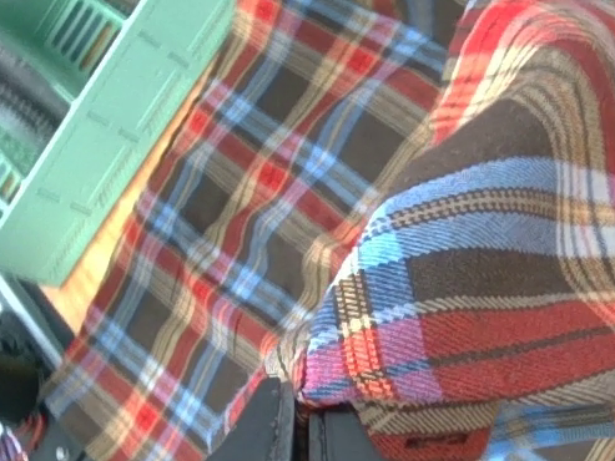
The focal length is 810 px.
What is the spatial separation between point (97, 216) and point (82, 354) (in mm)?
129

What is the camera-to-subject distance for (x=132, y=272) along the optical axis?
0.713m

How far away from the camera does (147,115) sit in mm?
730

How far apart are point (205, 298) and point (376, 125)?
193 millimetres

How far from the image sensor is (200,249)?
0.672 m

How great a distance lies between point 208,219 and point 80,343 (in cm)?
17.2

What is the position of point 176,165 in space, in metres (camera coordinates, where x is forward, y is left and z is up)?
(0.720, 0.115, 0.057)

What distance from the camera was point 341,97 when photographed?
0.641 m

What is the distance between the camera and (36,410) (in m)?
0.710

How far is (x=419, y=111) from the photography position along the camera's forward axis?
0.593m

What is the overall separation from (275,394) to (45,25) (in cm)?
84.5

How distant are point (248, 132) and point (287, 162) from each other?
0.184 feet

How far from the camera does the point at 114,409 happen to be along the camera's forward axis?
670 mm

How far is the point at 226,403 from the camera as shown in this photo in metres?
0.607

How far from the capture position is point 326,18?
67.8 cm

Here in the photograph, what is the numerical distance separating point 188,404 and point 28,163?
29.3 centimetres

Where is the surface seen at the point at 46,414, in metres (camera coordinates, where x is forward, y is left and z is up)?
(0.708, 0.233, -0.165)

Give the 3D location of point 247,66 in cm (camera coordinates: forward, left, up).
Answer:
(71.4, 5.2, 14.1)

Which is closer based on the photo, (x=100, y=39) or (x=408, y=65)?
(x=408, y=65)
